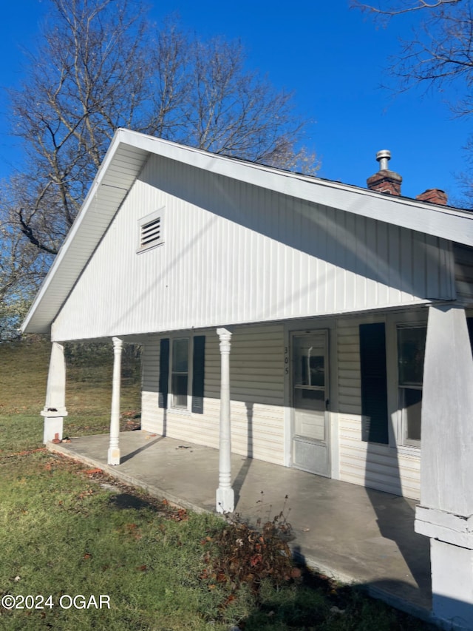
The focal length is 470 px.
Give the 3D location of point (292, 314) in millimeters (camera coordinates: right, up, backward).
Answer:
(589, 16, -4941)

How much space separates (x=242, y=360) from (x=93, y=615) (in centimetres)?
588

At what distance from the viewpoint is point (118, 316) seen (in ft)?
28.9

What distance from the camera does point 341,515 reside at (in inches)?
219

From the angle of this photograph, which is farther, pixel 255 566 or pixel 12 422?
pixel 12 422

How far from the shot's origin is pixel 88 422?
1520 cm

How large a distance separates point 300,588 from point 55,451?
8.10 m

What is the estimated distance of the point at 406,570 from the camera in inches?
162

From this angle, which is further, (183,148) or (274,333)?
(274,333)

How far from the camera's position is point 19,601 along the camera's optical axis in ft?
12.8

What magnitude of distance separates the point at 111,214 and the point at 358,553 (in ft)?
24.7

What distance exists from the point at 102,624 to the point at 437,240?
391cm

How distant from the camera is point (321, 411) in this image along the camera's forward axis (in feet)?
24.5

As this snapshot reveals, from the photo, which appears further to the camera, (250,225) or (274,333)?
(274,333)

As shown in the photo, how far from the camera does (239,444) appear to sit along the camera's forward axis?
9203 millimetres

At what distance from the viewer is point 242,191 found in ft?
19.5

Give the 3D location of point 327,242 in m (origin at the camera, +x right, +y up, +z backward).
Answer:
(0.90, 0.73, -4.65)

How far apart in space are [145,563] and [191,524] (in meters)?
0.95

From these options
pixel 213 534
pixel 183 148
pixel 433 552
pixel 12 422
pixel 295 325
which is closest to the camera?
pixel 433 552

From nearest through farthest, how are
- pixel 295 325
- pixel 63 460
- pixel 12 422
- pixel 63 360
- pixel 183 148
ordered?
pixel 183 148 < pixel 295 325 < pixel 63 460 < pixel 63 360 < pixel 12 422

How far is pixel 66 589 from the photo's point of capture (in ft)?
13.3

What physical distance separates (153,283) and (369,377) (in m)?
3.76

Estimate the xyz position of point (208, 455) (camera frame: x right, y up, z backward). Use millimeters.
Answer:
(-550, -2770, -9281)
